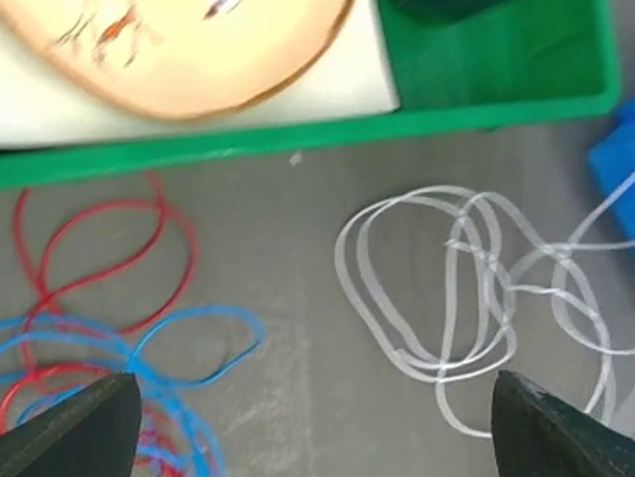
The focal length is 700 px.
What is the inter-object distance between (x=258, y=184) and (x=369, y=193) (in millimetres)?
69

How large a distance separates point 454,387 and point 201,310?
170 mm

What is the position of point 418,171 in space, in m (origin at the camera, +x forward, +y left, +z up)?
(0.425, -0.061, 0.039)

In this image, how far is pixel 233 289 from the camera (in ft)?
1.202

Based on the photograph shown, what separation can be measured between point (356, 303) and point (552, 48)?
202 millimetres

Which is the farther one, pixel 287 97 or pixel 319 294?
pixel 319 294

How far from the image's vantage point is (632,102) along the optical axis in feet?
1.613

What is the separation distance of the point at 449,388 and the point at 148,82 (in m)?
0.249

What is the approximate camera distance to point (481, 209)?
0.444m

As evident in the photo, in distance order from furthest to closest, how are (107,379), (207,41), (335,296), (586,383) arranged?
(586,383) → (335,296) → (207,41) → (107,379)

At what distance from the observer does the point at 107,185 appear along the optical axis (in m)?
0.341

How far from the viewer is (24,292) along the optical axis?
0.319m

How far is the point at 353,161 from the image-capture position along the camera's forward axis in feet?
1.328

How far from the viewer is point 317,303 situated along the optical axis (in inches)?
15.27

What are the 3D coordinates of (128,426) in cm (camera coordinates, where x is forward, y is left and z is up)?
(13.8, 3.8, -3.8)

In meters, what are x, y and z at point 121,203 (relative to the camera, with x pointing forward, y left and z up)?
(0.343, 0.096, 0.017)

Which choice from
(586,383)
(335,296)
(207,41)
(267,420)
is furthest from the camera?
(586,383)

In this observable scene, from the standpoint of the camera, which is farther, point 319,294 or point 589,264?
point 589,264

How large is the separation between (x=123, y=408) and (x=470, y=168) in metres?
0.345

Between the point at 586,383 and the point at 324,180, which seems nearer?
the point at 324,180

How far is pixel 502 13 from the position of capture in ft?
1.504

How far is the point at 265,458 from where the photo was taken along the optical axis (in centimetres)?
36.7

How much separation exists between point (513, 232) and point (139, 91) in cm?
25.6
